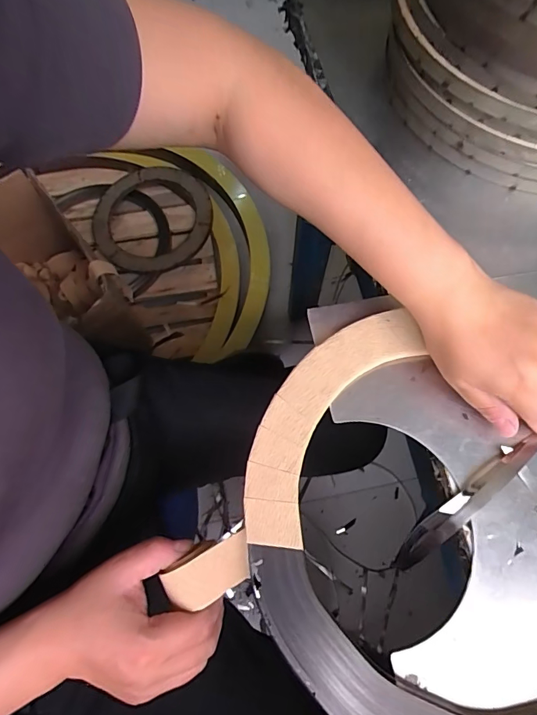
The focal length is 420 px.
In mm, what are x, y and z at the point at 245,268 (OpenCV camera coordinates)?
(-62, -241, 1130)

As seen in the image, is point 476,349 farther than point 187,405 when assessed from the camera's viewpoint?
No

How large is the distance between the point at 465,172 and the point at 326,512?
82.4cm

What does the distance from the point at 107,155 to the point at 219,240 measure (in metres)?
0.471

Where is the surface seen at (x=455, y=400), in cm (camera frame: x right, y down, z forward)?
(15.0, 3.4, 33.4)

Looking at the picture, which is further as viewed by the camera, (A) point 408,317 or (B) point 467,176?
(B) point 467,176

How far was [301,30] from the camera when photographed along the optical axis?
1.630ft

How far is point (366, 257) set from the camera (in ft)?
0.984

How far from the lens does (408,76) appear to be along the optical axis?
1.355 feet

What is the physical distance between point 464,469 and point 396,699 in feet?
0.513

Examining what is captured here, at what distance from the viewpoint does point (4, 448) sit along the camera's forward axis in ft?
0.792

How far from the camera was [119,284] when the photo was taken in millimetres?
973

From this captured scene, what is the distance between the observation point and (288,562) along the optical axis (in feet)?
0.947

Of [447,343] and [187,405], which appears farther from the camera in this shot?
[187,405]

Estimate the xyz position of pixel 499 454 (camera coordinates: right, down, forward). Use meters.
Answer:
(0.177, 0.074, 0.318)

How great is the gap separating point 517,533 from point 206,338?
88.5 centimetres

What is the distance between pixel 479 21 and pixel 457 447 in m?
0.341

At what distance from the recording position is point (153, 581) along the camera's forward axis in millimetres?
300

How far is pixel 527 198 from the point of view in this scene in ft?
1.365

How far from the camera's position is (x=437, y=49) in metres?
0.375

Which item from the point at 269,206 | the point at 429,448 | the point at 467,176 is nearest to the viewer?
the point at 429,448

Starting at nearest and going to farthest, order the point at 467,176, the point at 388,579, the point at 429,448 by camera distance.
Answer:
1. the point at 429,448
2. the point at 467,176
3. the point at 388,579

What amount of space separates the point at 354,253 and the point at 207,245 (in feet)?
3.163
